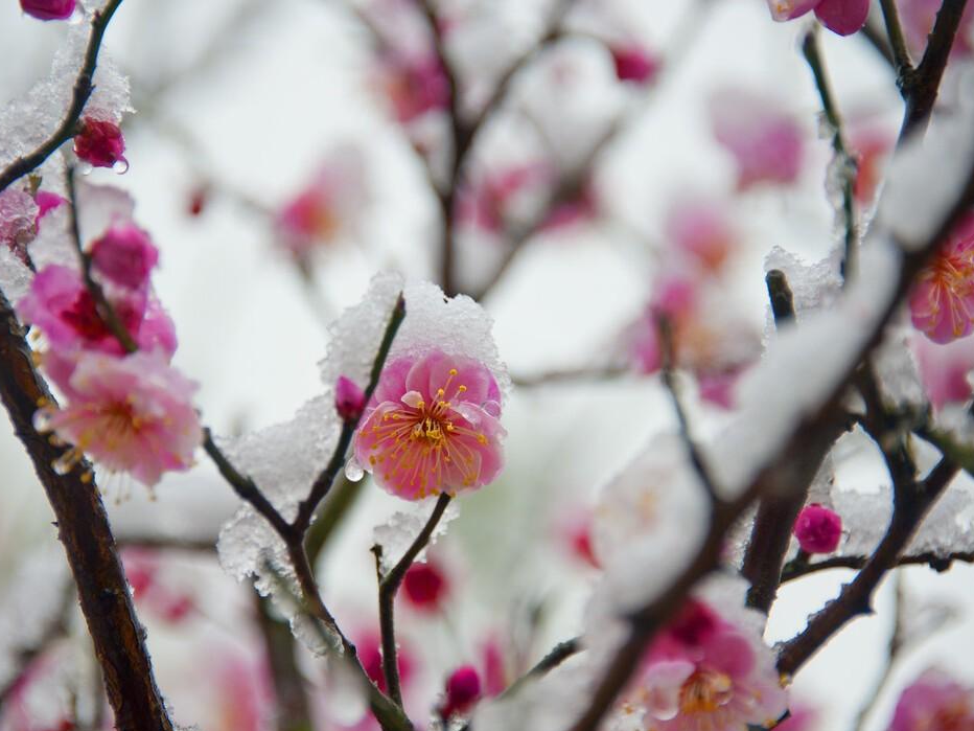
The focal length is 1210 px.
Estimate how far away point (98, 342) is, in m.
0.180
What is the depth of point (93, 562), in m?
0.199
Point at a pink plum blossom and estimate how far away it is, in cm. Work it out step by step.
Location: (128, 415)
Edges: (69, 395), (201, 438)
Apparent span = √((201 − 69)² + (438 − 395)²) = 139 px
True span ≈ 2.1 cm
Depth = focal length × true span / apparent span = 1210 × 2.1 / 139 = 18.3 cm
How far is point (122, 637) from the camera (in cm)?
20.2
